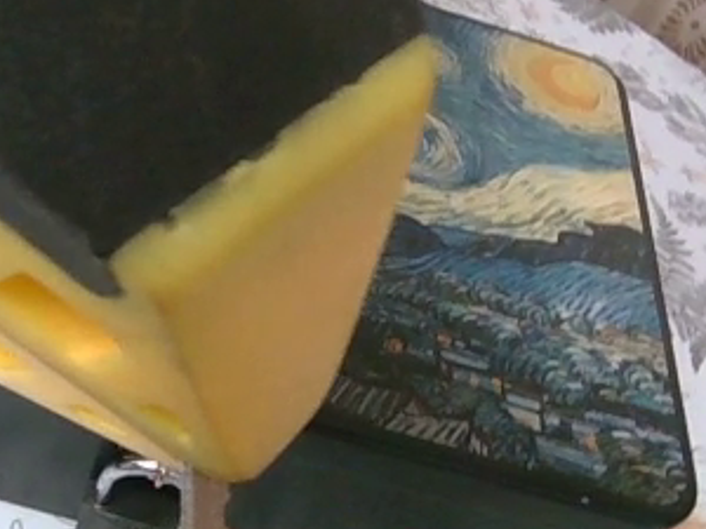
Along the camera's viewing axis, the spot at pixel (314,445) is 20.5 cm out.
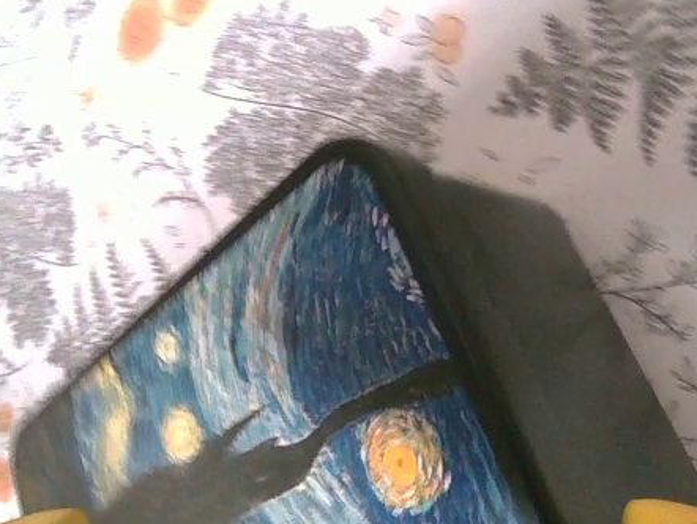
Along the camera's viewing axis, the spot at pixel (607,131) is 18.1 cm out.
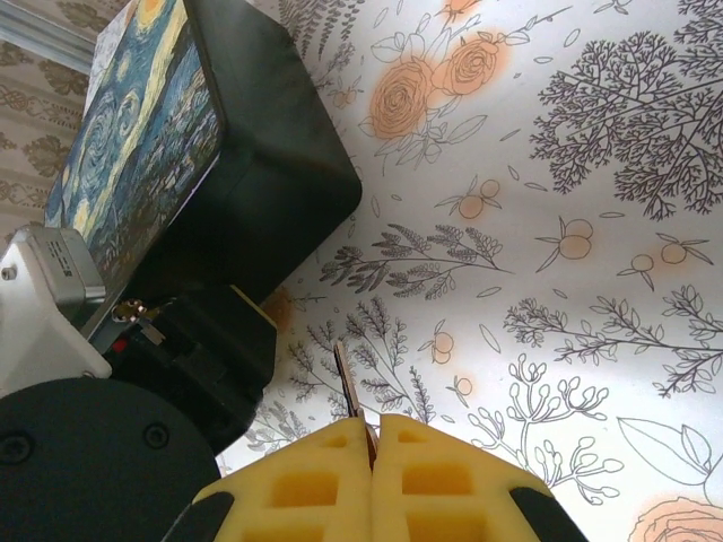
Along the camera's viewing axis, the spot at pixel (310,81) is 27.9 cm out.
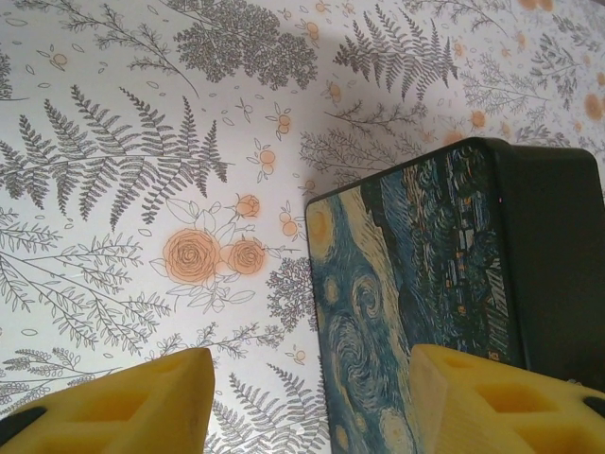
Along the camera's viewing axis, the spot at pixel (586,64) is 51.7 cm out.
